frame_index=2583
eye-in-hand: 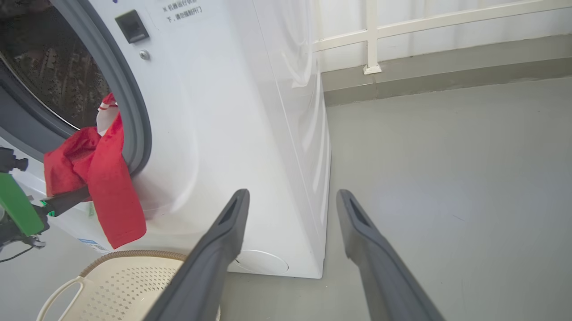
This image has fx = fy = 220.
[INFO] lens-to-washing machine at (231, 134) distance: 19.9 cm
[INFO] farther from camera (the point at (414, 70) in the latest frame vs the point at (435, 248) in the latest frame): the point at (414, 70) in the latest frame
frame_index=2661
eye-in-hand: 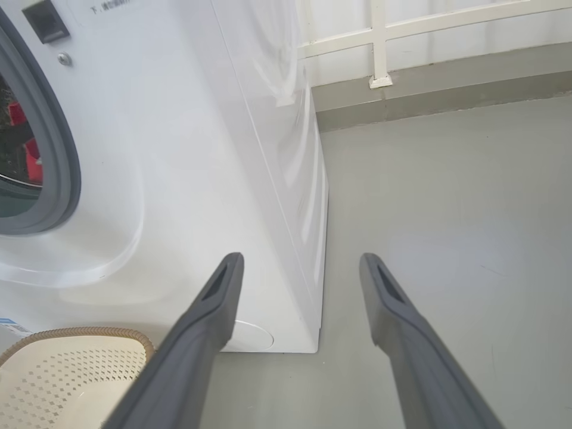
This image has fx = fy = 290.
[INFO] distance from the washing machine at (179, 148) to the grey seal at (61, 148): 11.2 cm
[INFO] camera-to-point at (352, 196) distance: 65.3 cm
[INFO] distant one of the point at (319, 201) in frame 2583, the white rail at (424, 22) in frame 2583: the white rail at (424, 22) in frame 2583
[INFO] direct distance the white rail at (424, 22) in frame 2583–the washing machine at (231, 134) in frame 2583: 86.9 cm
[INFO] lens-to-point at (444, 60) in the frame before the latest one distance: 78.9 cm
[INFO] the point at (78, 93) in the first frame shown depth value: 42.8 cm
